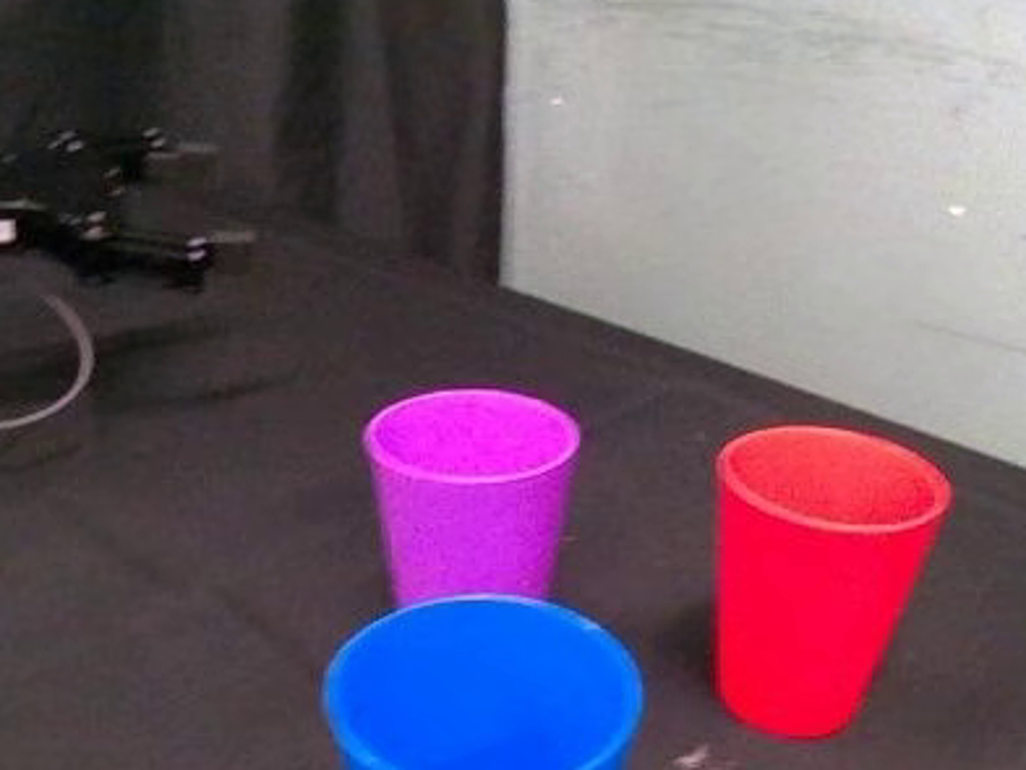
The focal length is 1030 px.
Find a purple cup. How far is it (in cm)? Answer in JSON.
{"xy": [471, 458], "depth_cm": 34.8}
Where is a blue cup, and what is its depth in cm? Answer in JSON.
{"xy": [481, 708], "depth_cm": 24.5}
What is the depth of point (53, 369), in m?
0.554
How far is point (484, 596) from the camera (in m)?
0.234
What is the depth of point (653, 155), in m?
0.919
